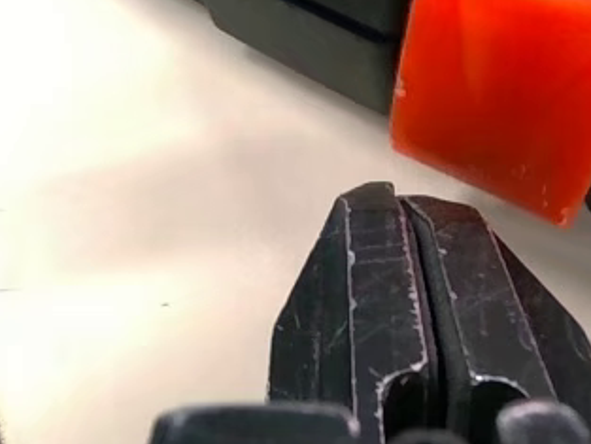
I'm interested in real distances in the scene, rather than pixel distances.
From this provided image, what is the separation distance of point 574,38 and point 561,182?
0.021m

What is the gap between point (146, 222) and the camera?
126 mm

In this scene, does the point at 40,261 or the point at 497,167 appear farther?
the point at 40,261

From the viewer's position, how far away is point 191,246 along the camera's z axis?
0.406ft

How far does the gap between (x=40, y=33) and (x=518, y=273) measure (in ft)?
0.361

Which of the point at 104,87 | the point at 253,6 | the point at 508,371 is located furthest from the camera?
the point at 104,87

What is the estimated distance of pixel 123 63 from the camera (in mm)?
142

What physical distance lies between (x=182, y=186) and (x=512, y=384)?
0.079 m

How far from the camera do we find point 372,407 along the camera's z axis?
0.199 feet

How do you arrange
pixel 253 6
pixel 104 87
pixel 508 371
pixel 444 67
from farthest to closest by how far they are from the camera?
1. pixel 104 87
2. pixel 253 6
3. pixel 444 67
4. pixel 508 371

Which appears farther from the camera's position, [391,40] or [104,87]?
[104,87]

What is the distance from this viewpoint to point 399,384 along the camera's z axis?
6.3cm

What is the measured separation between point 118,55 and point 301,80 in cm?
3.6

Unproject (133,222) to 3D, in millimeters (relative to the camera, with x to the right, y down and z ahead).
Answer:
(-27, 0, 126)

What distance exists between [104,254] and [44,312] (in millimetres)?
13

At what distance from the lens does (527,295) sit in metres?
0.072

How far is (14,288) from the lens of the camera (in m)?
0.124

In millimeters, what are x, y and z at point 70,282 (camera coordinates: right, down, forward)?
(-36, 10, 123)

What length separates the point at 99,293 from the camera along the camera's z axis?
0.400 ft

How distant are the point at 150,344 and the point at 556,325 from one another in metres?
0.068

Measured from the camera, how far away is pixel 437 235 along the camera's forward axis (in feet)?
0.265

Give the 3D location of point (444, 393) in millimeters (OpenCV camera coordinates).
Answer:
(13, 15, 66)
